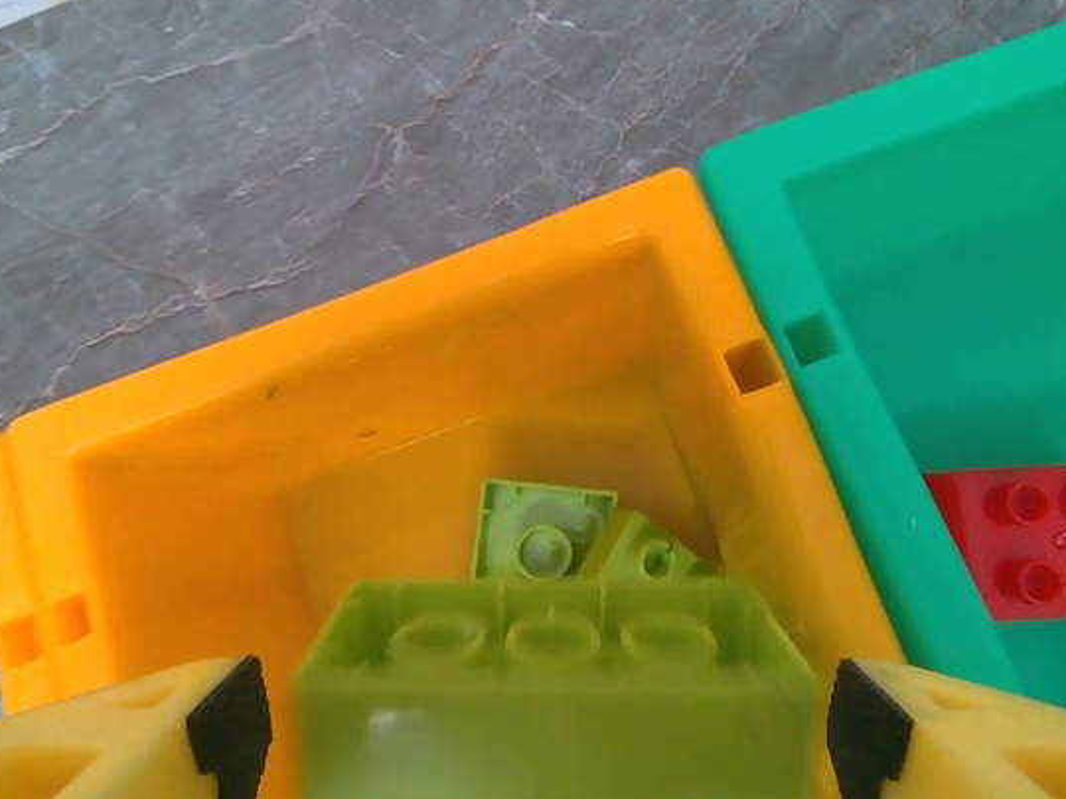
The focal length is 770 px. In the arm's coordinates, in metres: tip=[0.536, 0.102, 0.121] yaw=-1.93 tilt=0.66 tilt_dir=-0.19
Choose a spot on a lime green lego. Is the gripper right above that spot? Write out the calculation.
Lime green lego: pixel (557, 701)
Spot straight below the gripper: (553, 691)
Offset right in the picture ≈ 0.001 m
Offset up in the picture ≈ -0.002 m
Picture right, in the arm's axes = (cos(yaw), sin(yaw)) = (cos(-1.93), sin(-1.93)) = (-0.352, -0.936)
Picture up, in the arm's axes = (-sin(yaw), cos(yaw)) = (0.936, -0.352)
Move = offset right × picture right + offset up × picture up = 0.001 × (-0.352, -0.936) + (-0.002) × (0.936, -0.352) = (-0.002, 0.000) m
Goal = tip + move = (0.536, 0.102) + (-0.002, 0.000) = (0.534, 0.102) m
Distance to move = √((-0.002)² + 0.000²) = 0.002 m
Lined up (within 0.02 m)? 0.002 < 0.02, so yes
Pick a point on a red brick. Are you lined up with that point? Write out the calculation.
Red brick: pixel (1043, 531)
Spot straight below the gripper: (553, 691)
Offset right in the picture ≈ 0.095 m
Offset up in the picture ≈ 0.022 m
Picture right, in the arm's axes = (cos(yaw), sin(yaw)) = (cos(-1.93), sin(-1.93)) = (-0.352, -0.936)
Picture up, in the arm's axes = (-sin(yaw), cos(yaw)) = (0.936, -0.352)
Move = offset right × picture right + offset up × picture up = 0.095 × (-0.352, -0.936) + 0.022 × (0.936, -0.352) = (-0.013, -0.097) m
Goal = tip + move = (0.536, 0.102) + (-0.013, -0.097) = (0.523, 0.005) m
Distance to move = √((-0.013)² + (-0.097)²) = 0.098 m
Lined up (within 0.02 m)? 0.098 ≥ 0.02, so no
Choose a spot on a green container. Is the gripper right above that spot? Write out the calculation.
Green container: pixel (934, 139)
Spot straight below the gripper: (553, 691)
Offset right in the picture ≈ 0.061 m
Offset up in the picture ≈ 0.083 m
Picture right, in the arm's axes = (cos(yaw), sin(yaw)) = (cos(-1.93), sin(-1.93)) = (-0.352, -0.936)
Picture up, in the arm's axes = (-sin(yaw), cos(yaw)) = (0.936, -0.352)
Move = offset right × picture right + offset up × picture up = 0.061 × (-0.352, -0.936) + 0.083 × (0.936, -0.352) = (0.056, -0.086) m
Goal = tip + move = (0.536, 0.102) + (0.056, -0.086) = (0.592, 0.016) m
Distance to move = √(0.056² + (-0.086)²) = 0.103 m
Lined up (within 0.02 m)? 0.103 ≥ 0.02, so no
